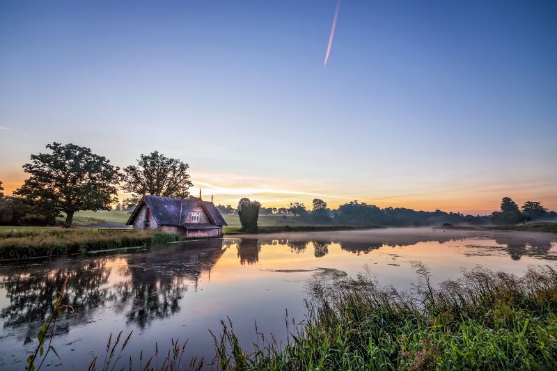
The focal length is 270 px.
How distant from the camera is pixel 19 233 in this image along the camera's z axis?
2161cm

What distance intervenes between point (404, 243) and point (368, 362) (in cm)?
3528

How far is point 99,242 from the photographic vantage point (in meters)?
23.4

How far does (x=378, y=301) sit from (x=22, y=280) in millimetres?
16098

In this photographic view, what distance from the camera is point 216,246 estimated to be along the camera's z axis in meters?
30.3

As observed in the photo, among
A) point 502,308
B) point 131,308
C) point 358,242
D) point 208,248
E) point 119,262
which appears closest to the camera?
point 502,308

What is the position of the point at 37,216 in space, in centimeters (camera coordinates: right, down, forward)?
(-3332, 424, 3706)

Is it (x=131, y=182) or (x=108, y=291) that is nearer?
(x=108, y=291)

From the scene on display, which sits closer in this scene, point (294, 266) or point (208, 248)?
point (294, 266)

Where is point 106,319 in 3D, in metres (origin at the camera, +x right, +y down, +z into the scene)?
(-5.60, 4.34, 8.69)

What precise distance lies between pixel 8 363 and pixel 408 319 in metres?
9.66

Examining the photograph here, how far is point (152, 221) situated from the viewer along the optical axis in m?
38.3

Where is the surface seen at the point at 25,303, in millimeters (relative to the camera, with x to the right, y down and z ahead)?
(-9260, 4331, 9789)

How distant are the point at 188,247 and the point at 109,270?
13.2m

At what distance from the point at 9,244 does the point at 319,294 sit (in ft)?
69.2

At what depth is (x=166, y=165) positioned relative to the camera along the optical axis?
52.9m

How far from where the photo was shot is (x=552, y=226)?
57.8 m

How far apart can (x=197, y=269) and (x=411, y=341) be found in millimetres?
13901

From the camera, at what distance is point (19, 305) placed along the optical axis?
9.57 meters

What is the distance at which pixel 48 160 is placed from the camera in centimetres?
3834

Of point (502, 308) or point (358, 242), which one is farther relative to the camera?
point (358, 242)

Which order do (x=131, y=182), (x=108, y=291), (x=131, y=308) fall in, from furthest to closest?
(x=131, y=182)
(x=108, y=291)
(x=131, y=308)

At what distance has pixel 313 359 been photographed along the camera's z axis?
552 centimetres
